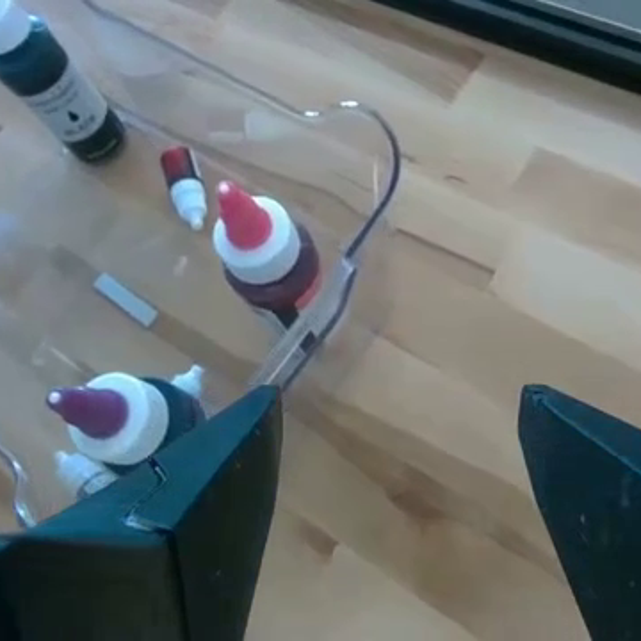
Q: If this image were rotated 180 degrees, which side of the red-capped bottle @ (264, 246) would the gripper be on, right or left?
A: left
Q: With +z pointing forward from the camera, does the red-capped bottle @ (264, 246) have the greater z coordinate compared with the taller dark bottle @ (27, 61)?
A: no
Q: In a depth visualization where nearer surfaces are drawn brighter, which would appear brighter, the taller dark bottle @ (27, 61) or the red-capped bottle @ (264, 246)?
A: the red-capped bottle
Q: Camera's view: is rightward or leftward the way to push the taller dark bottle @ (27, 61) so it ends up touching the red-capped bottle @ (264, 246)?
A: rightward
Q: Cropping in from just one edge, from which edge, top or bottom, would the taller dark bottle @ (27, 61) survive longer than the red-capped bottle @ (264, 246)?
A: bottom
